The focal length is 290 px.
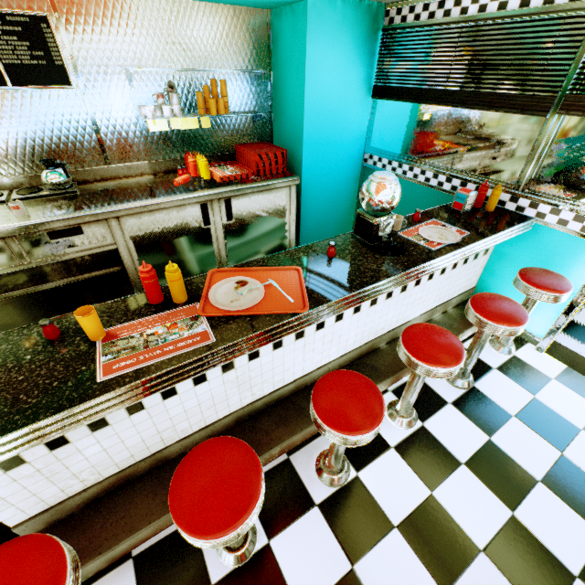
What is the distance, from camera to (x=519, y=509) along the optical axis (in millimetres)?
1809

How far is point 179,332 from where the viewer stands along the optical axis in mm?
1375

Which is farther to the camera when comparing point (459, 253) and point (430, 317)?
point (430, 317)

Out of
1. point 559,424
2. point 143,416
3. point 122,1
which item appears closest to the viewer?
point 143,416

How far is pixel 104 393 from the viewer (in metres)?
1.11

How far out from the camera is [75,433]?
138cm

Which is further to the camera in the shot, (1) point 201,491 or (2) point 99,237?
(2) point 99,237

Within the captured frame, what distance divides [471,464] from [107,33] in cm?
458

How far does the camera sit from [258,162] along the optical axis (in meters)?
3.28

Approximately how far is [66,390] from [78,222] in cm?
194

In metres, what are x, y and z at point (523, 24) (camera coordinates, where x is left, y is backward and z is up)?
(-1.80, -2.29, 2.10)

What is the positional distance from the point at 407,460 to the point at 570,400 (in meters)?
1.58

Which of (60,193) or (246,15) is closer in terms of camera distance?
(60,193)

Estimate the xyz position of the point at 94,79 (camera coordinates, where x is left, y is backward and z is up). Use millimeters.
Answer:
(1845, -2727, 1990)

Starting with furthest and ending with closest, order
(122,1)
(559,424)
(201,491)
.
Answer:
1. (122,1)
2. (559,424)
3. (201,491)

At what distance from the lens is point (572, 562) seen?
162cm

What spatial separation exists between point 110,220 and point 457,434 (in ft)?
11.1

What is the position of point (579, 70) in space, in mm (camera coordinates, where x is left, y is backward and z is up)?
(-2053, -2096, 1588)

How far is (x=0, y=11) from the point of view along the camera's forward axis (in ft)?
7.39

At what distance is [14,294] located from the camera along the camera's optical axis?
8.59 feet

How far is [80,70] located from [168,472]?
3432 millimetres

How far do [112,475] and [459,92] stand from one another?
401cm

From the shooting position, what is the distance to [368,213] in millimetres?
1980
